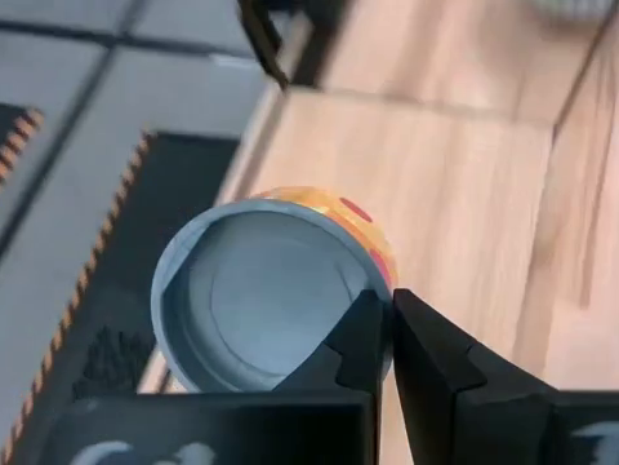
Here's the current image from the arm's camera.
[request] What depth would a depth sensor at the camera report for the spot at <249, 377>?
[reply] 4.9 in.
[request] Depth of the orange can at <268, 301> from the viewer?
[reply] 4.9 in.
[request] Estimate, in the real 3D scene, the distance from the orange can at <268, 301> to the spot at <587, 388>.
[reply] 9.1 in.
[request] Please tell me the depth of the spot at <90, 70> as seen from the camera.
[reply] 72.2 in.
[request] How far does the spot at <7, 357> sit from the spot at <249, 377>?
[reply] 65.1 in.
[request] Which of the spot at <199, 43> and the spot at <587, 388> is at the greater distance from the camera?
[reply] The spot at <199, 43>.
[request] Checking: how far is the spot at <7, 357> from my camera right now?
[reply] 56.1 in.
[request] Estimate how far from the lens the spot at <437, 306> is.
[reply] 9.5 in.
